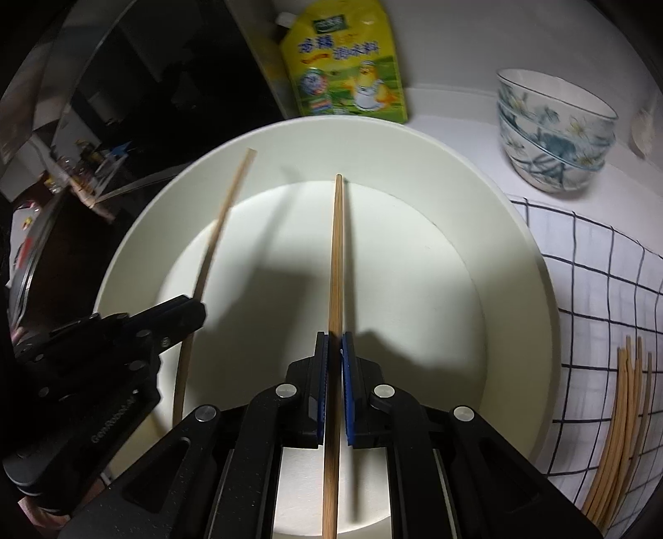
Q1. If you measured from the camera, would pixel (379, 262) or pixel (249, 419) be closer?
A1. Pixel (249, 419).

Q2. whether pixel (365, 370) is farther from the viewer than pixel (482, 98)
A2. No.

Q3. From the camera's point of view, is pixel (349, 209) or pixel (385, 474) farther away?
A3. Pixel (349, 209).

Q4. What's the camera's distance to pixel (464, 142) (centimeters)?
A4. 21.7 cm.

